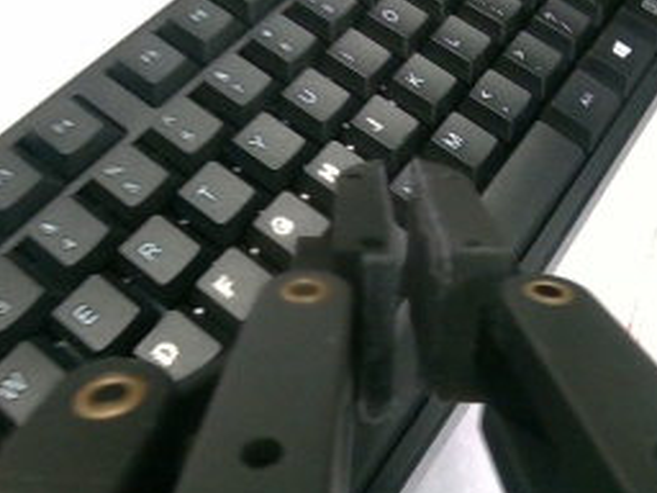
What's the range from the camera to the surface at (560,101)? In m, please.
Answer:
Approximately 0.151 m.
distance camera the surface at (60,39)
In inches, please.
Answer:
Approximately 7.1 in.
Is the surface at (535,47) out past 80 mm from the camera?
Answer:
Yes.
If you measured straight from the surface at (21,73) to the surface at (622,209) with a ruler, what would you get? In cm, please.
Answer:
Approximately 18.4 cm.
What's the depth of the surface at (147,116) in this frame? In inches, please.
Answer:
Approximately 5.7 in.
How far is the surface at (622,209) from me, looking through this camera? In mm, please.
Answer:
Approximately 159 mm.
